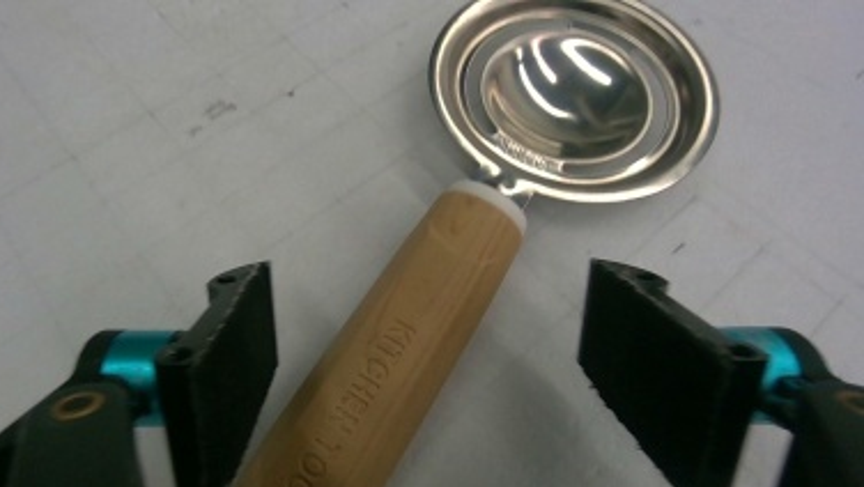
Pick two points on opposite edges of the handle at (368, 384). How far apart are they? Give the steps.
Physical size: about 2.2 cm
Edge pixels: (322, 356), (422, 418)
Size in the image = sqrt((422 - 322)^2 + (418 - 356)^2) = 118 px
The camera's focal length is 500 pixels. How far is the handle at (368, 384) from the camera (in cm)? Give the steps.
Distance = focal length * physical size / size in the image = 500 * 2.2 / 118 = 9.3 cm
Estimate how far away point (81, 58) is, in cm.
15.2
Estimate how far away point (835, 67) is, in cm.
14.5
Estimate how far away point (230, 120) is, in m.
0.14
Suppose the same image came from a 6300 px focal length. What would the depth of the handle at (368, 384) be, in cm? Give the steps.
Distance = focal length * physical size / size in the image = 6300 * 2.2 / 118 = 117.5 cm
